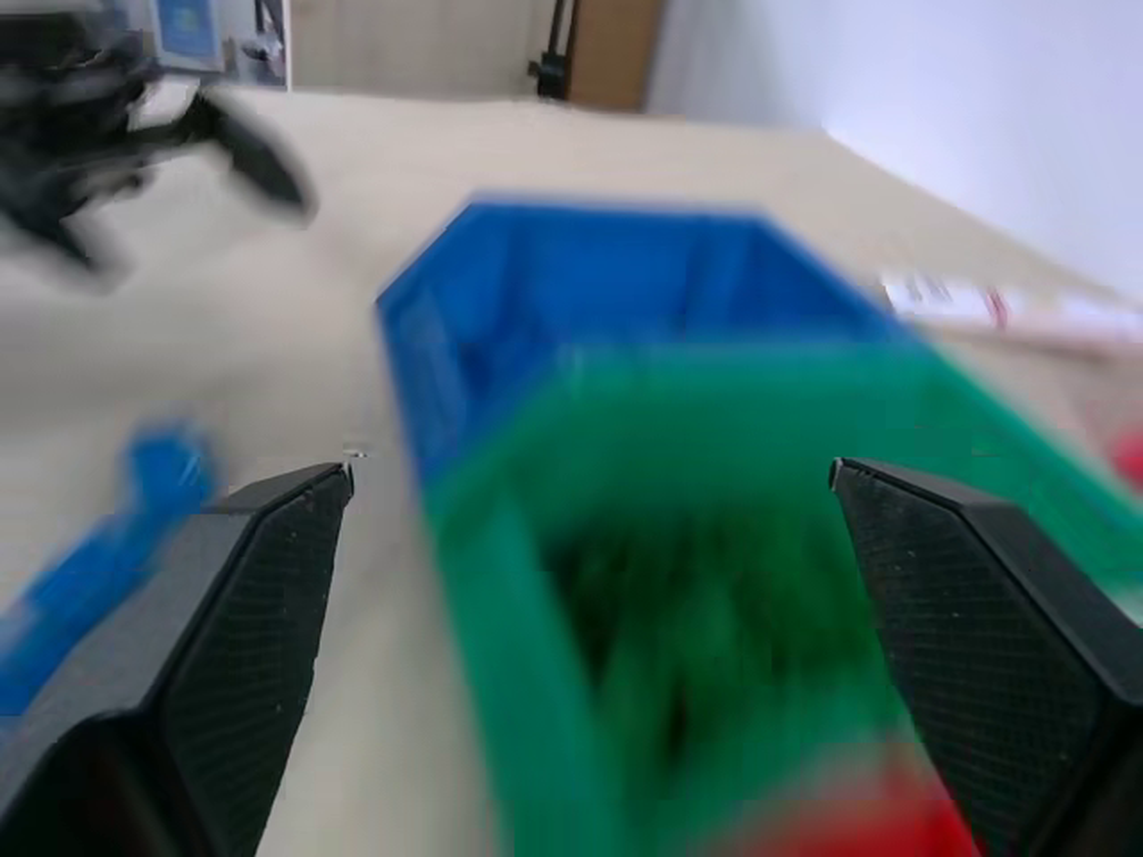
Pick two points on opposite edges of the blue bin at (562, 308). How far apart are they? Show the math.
Physical size ≈ 17.9 cm
Opposite edges: (389, 360), (793, 239)
Size in pixels = √((793 − 389)² + (360 − 239)²) = 422 px
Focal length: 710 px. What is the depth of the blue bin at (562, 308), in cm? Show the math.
Distance from the camera = focal length × physical size / size in pixels = 710 × 17.9 / 422 = 30.1 cm
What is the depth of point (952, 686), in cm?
7.4
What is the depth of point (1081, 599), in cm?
6.3
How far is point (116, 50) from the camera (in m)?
0.249
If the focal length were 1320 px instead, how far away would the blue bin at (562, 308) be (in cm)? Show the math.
Distance from the camera = focal length × physical size / size in pixels = 1320 × 17.9 / 422 = 56.0 cm
